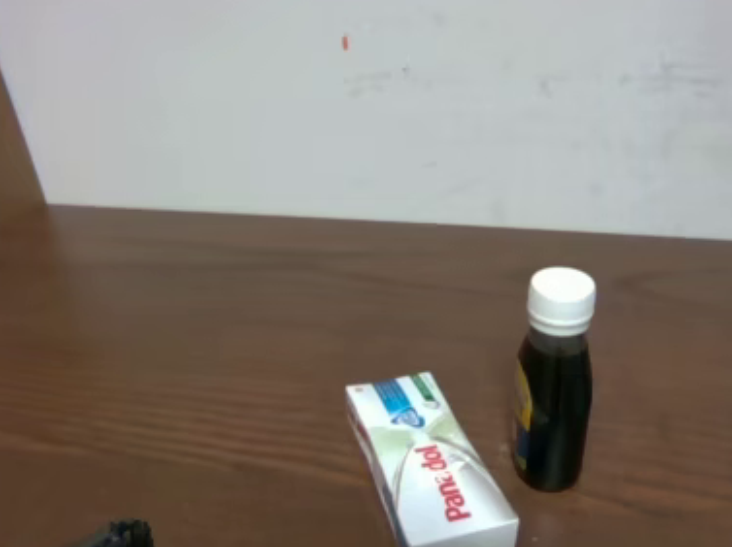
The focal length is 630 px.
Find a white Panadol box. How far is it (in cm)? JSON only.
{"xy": [447, 509], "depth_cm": 27.6}
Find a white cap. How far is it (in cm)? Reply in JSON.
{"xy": [564, 288], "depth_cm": 27.6}
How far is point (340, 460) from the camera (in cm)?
34.4
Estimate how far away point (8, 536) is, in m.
0.299
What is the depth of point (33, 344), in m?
0.441
